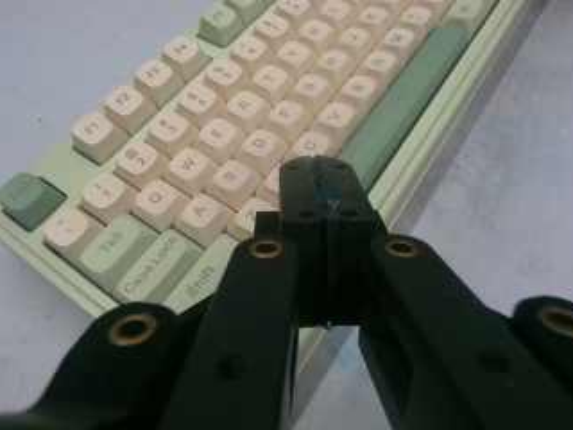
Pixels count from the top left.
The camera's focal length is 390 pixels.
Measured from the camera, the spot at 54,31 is 28.0 cm away.
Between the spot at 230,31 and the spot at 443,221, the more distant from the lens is the spot at 230,31.
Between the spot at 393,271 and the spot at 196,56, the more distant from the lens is the spot at 196,56.
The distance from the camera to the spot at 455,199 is 16.9 cm.
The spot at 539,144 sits 17.8 cm from the camera.
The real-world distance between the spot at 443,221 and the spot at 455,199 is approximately 1.3 cm.
